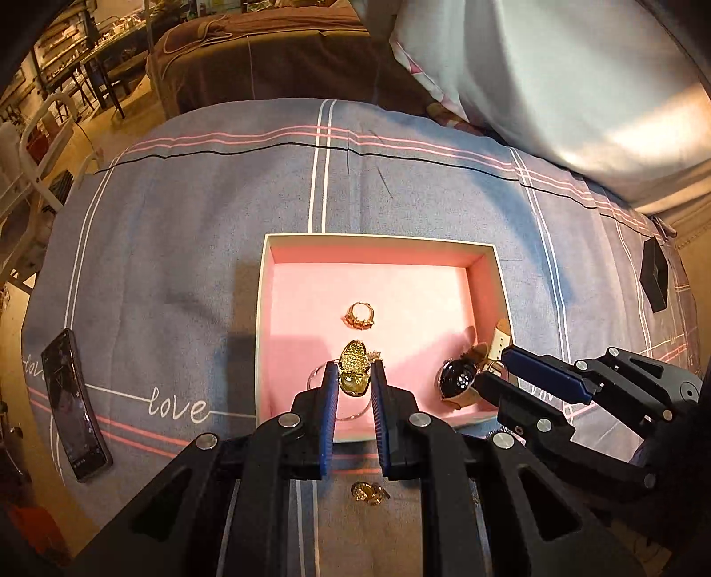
Operator: So how far away from us is pixel x=541, y=221 in this picture, in centimetres?
Robot: 31.2 centimetres
Operator: What's the z-distance of pixel x=589, y=315 from the camera, in centimetres?
Robot: 28.4 centimetres
Operator: How far into the scene is pixel x=221, y=208, counting from the camera, in centimetres?
Robot: 24.5 centimetres
Operator: Which has the larger depth value, pixel x=362, y=520 or pixel x=526, y=249?
Robot: pixel x=526, y=249
